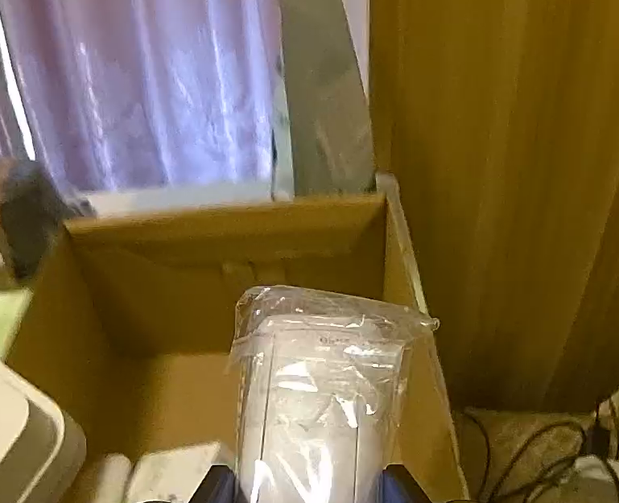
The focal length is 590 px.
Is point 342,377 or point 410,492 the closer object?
point 410,492

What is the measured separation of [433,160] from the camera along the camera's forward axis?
0.633 metres

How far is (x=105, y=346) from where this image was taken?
0.419 meters

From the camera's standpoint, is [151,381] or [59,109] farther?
[59,109]

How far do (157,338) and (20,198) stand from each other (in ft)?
0.643

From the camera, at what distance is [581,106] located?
0.585 meters

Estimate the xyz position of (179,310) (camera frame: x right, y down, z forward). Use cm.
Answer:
(-9.0, 4.0, 40.9)

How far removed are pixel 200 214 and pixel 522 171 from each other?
0.412 meters

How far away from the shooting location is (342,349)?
14.1cm

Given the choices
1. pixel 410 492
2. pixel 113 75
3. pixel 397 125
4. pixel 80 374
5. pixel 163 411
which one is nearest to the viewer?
pixel 410 492

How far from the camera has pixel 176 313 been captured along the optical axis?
41.1 cm

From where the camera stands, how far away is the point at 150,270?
1.268 ft

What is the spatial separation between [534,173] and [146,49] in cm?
106.5

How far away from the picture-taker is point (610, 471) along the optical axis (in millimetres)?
602

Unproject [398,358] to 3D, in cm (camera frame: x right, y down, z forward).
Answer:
(2.1, 2.6, 14.3)

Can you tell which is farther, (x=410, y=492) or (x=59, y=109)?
(x=59, y=109)

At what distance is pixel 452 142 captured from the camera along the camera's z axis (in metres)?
0.617

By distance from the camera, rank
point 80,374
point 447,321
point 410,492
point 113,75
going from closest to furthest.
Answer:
1. point 410,492
2. point 80,374
3. point 447,321
4. point 113,75

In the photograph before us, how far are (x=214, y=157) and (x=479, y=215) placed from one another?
3.281 ft

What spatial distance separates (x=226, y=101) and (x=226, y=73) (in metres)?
0.075

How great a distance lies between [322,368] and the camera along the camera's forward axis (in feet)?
0.453

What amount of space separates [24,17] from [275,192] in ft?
3.938

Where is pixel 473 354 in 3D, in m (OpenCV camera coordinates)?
(0.232, 0.142, 0.819)
